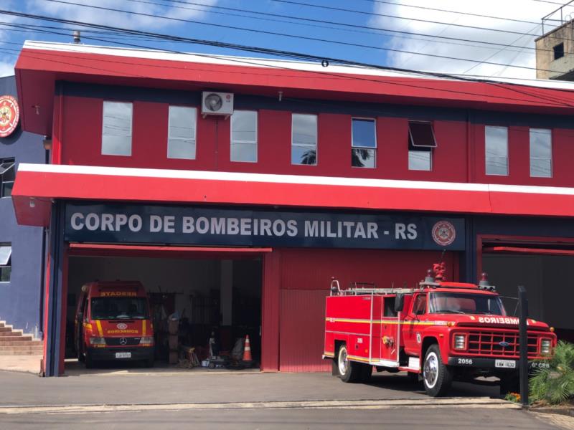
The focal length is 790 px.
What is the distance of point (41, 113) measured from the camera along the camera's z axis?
25516 millimetres

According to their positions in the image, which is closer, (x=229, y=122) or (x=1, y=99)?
(x=229, y=122)

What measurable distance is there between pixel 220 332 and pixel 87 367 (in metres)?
8.07

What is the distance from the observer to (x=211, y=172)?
71.4 feet

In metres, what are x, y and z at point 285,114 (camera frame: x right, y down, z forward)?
(-0.03, -3.03, 23.69)

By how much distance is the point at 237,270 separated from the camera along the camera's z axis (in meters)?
31.6

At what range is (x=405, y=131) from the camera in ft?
80.2

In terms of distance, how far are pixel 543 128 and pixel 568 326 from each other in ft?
27.3

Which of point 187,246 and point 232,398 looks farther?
point 187,246

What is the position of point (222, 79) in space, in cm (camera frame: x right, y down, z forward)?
(-185, -388, 2252)

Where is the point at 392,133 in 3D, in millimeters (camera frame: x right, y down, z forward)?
(3250, -2518, 24375)

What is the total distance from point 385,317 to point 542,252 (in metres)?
7.80

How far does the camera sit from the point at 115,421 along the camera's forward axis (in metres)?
13.0

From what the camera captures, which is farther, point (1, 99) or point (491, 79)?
point (1, 99)

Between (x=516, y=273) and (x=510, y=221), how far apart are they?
8.49 metres

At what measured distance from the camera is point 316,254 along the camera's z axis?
2302cm

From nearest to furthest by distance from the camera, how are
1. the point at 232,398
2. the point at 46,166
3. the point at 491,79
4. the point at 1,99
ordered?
the point at 232,398, the point at 46,166, the point at 491,79, the point at 1,99

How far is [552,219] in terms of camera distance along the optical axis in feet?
79.4

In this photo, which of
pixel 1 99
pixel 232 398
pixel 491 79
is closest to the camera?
pixel 232 398

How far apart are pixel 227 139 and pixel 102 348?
7.11 m

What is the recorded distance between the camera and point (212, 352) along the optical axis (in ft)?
78.5

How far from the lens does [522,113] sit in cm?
2538

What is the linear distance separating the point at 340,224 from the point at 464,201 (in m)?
3.73
